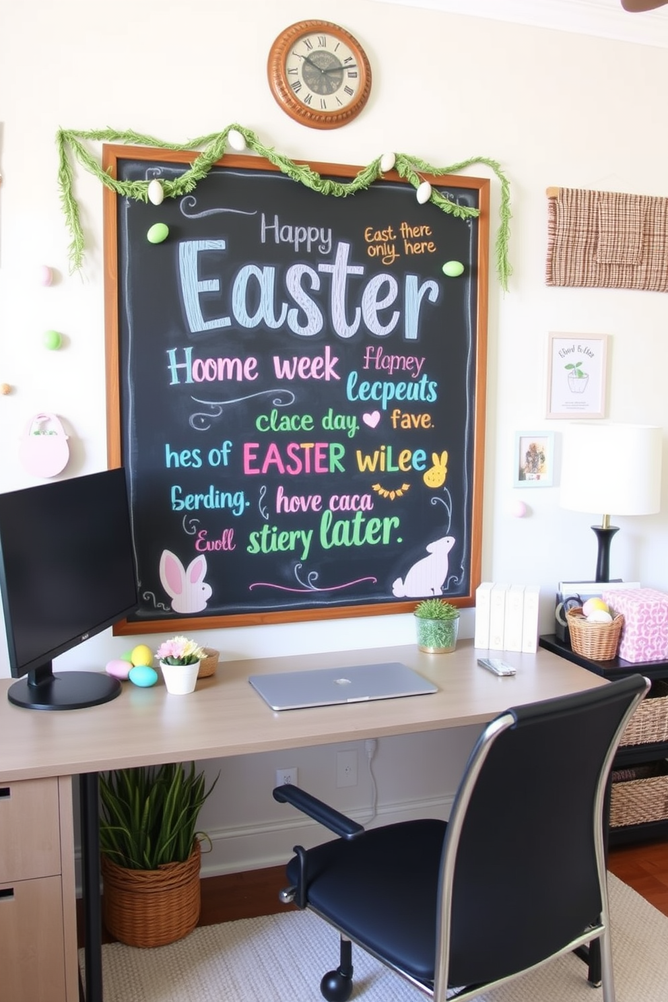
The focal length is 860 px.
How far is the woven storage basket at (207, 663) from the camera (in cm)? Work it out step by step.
Endpoints: (210, 648), (203, 678)
Real span ≈ 8.1 cm
Span in pixels = √((210 - 203)² + (678 - 648)²) = 31 px
Distance = focal length × real span / span in pixels = 860 × 8.1 / 31 = 224.7 cm
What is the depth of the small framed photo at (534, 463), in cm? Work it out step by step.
Endpoints: (534, 431), (534, 487)
Real span ≈ 17.5 cm
Span in pixels = 487 - 431 = 56 px
Distance = focal length × real span / span in pixels = 860 × 17.5 / 56 = 268.8 cm
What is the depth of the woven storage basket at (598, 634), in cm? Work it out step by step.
Endpoints: (567, 624), (623, 624)
Real span ≈ 16.4 cm
Span in pixels = 623 - 567 = 56 px
Distance = focal length × real span / span in pixels = 860 × 16.4 / 56 = 251.9 cm
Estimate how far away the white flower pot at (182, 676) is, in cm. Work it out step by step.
Endpoints: (159, 663), (200, 663)
Real span ≈ 9.8 cm
Span in pixels = 200 - 159 = 41 px
Distance = focal length × real span / span in pixels = 860 × 9.8 / 41 = 205.6 cm
